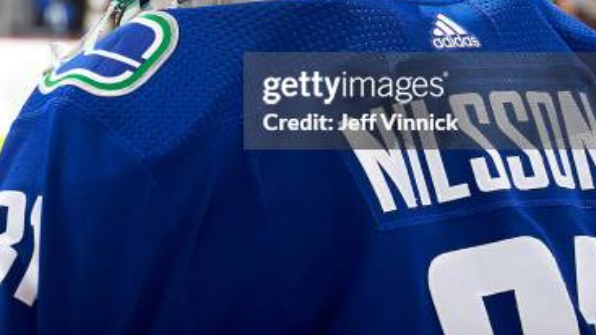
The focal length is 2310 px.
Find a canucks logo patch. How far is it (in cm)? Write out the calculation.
Pixel: (119, 57)
Opposite edges: (41, 91), (177, 28)
Size in pixels = sqrt((177 - 41)**2 + (91 - 28)**2) = 150 px
Physical size ~ 11.6 cm
Depth = focal length * physical size / size in pixels = 2310 * 11.6 / 150 = 178.6 cm
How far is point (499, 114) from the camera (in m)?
1.863
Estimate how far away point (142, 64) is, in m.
1.769
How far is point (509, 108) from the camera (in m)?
1.873
